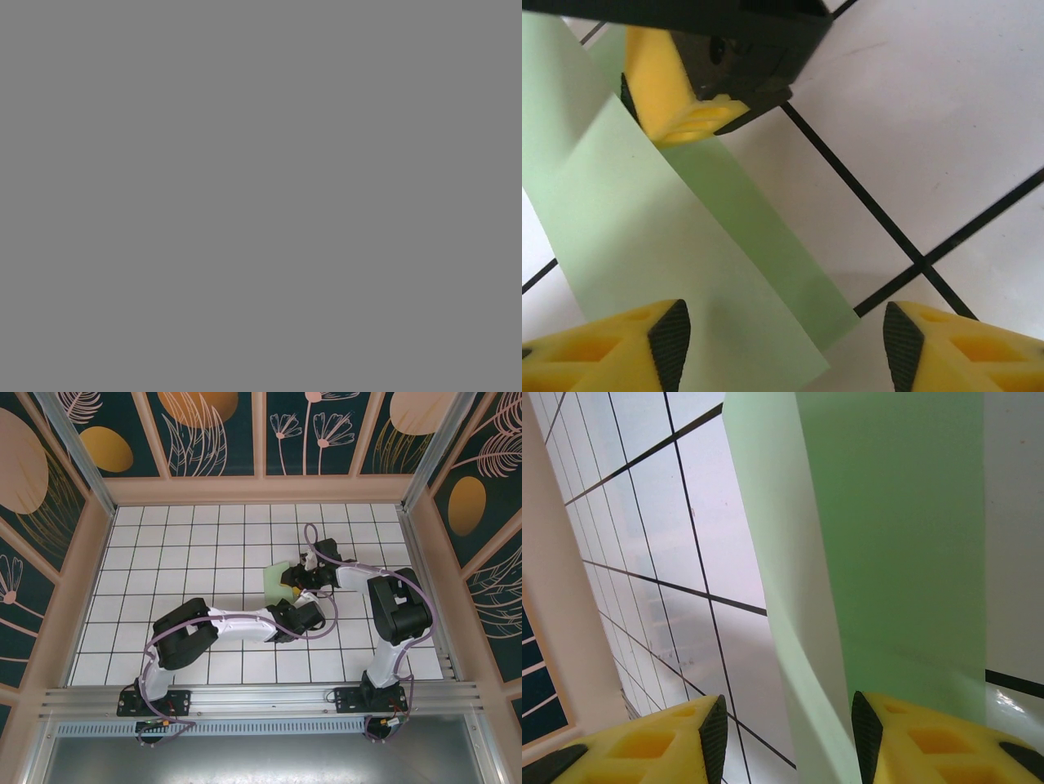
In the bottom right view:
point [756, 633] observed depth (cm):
18.3
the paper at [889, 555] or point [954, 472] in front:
point [954, 472]
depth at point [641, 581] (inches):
13.1
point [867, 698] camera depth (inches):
3.3
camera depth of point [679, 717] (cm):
7.5
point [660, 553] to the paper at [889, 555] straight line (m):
0.213
